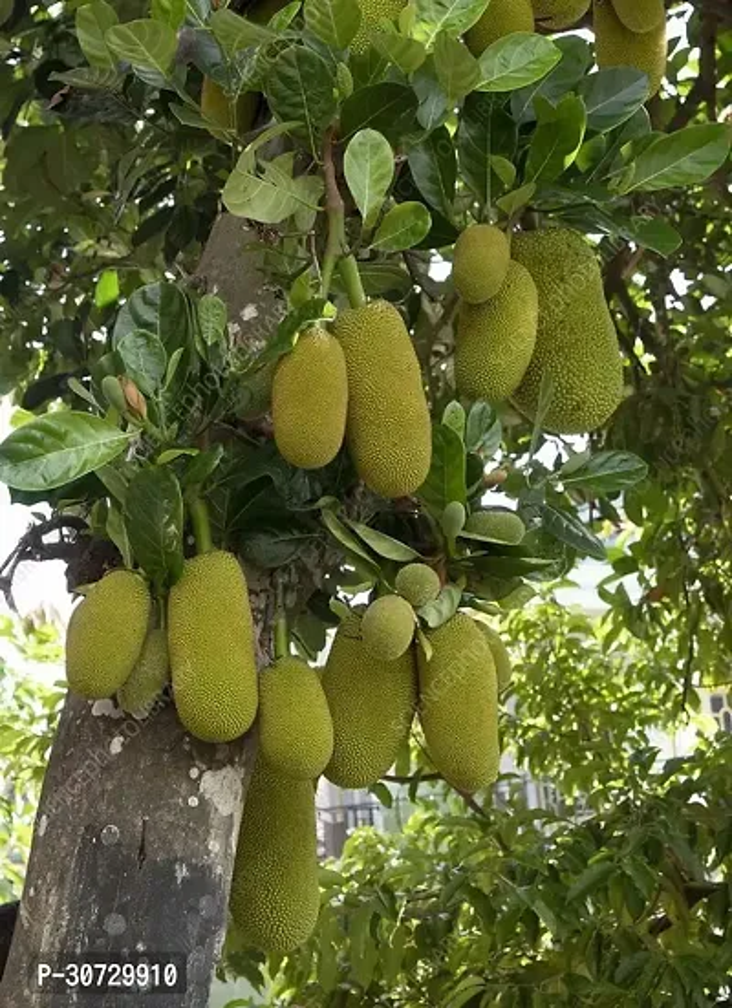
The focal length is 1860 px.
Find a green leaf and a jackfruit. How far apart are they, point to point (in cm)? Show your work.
Green leaf: pixel (156, 524), depth ≈ 243.3 cm
Jackfruit: pixel (570, 333), depth ≈ 277.0 cm
Offset in the image plane ≈ 64.2 cm
Depth offset = 277.0 − 243.3 = 33.7 cm
Total distance = √(offset in the image plane² + depth offset²) = √(64.2² + 33.7²) = 72.5 cm
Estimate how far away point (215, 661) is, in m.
2.385
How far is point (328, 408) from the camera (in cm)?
240.2
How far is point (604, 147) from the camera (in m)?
2.701
